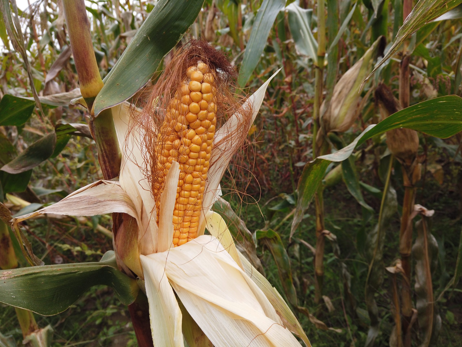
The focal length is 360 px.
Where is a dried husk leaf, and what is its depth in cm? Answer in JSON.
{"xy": [224, 149], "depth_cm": 37.9}
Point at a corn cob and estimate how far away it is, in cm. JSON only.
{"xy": [189, 147], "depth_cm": 32.9}
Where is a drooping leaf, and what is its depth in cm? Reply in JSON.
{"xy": [279, 261], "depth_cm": 53.7}
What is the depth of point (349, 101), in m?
0.559
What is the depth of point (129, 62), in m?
0.311
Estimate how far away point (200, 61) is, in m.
0.323
